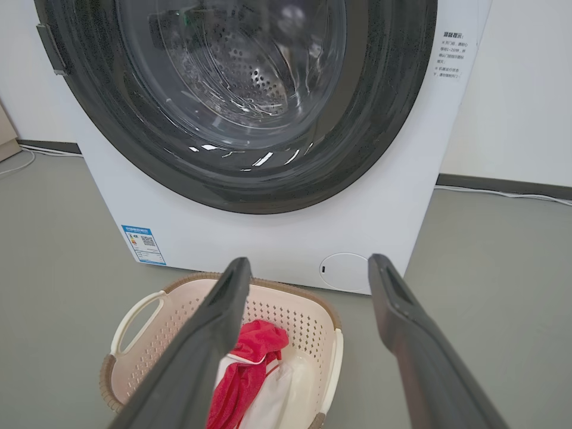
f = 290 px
Question: Depth to the basket at (292, 315), please. Answer in centimetres.
Answer: 46.0

Question: How far is the surface at (2, 304) located from the basket at (292, 315)? Answer in centimetres.
Answer: 66.6

Question: Say the depth of the surface at (124, 286). Answer in centimetres.
Answer: 67.0

Question: How far back is the surface at (13, 129) relative to the surface at (2, 304), as seen by the camera? Answer in centimetres.
Answer: 55.8

Question: Please report the distance between the lens and the surface at (527, 108). Answer in centimetres.
Answer: 72.9

Question: is the camera less than 150 cm away from the surface at (468, 282)
(yes/no)
Answer: yes

Question: How far apart, point to point, are the surface at (468, 282) and the surface at (440, 198)? Answer in centimetres.
Answer: 33.4

